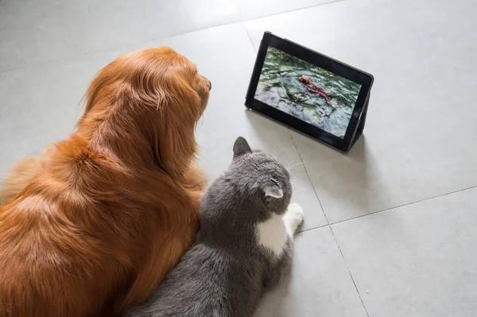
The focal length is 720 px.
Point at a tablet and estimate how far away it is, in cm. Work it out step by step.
Pixel: (308, 92)
Endpoints: (256, 62), (362, 122)
Apparent size = sqrt((362 - 256)^2 + (122 - 62)^2) = 122 px
True size ≈ 25.2 cm
Distance from the camera = focal length * true size / apparent size = 720 * 25.2 / 122 = 148.7 cm
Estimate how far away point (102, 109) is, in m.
1.193
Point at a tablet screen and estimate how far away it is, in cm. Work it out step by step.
Pixel: (307, 91)
Endpoints: (261, 68), (350, 114)
Apparent size = sqrt((350 - 261)^2 + (114 - 68)^2) = 100 px
True size ≈ 20.7 cm
Distance from the camera = focal length * true size / apparent size = 720 * 20.7 / 100 = 149.0 cm
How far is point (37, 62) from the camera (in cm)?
161.3
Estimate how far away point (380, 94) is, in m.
1.563
